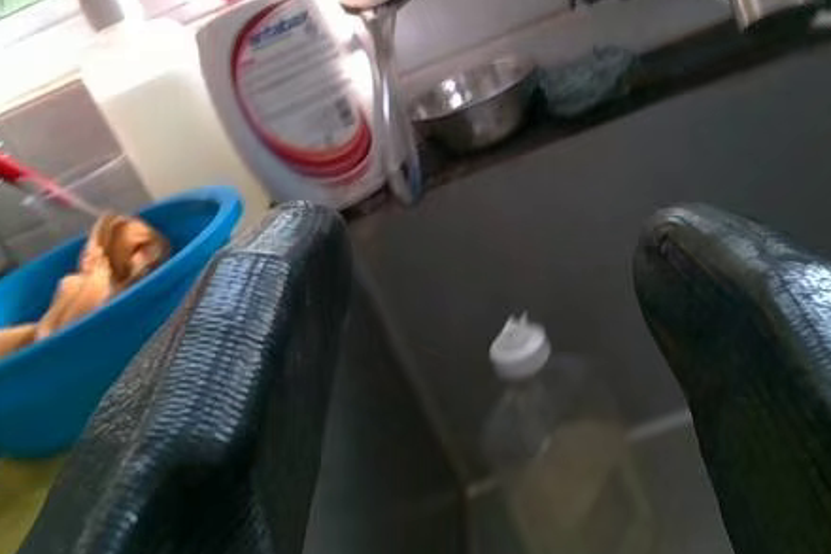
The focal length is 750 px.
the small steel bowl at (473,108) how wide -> It measures about 7.4 centimeters.
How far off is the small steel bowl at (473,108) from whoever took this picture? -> 43.8 centimeters or so.
